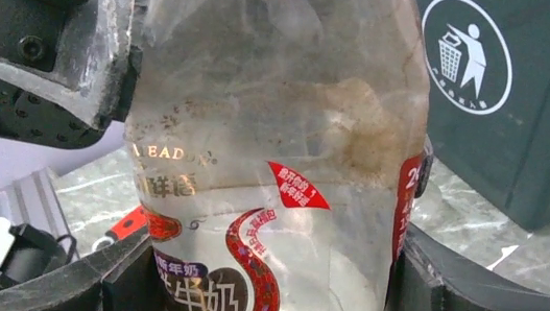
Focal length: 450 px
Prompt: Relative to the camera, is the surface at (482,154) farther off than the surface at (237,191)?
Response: yes

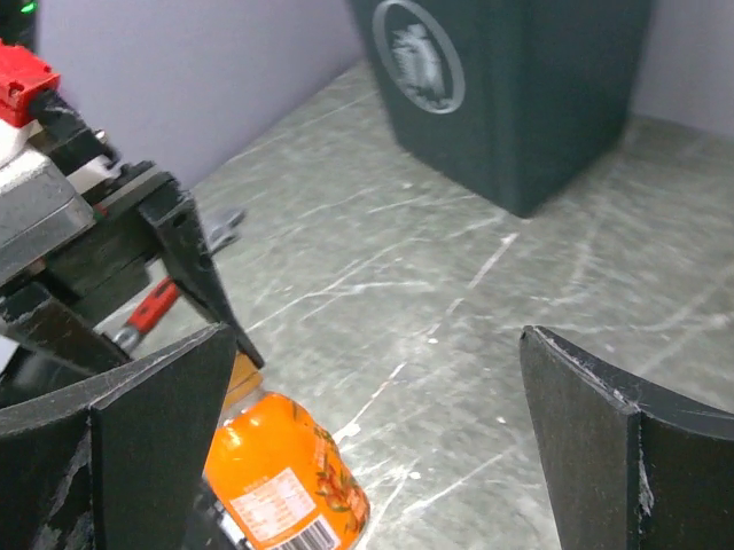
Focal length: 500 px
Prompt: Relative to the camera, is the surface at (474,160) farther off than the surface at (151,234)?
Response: yes

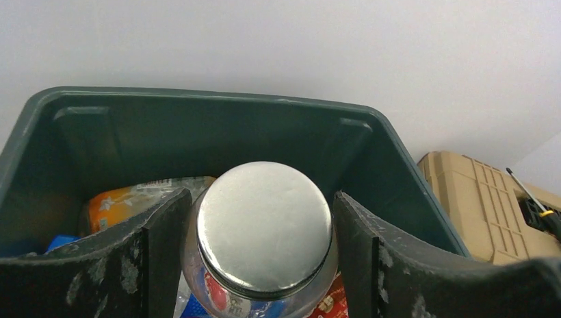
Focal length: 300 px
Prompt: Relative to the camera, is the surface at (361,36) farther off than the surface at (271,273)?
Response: yes

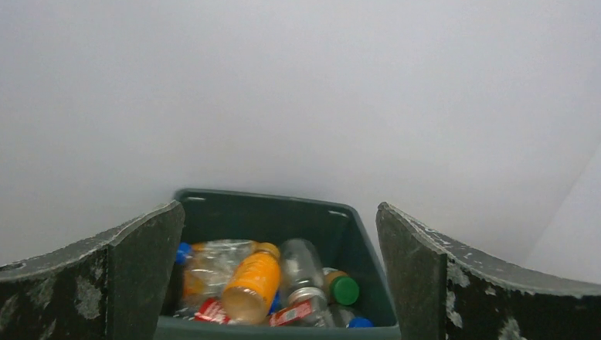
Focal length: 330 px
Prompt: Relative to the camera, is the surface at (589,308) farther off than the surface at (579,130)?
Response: no

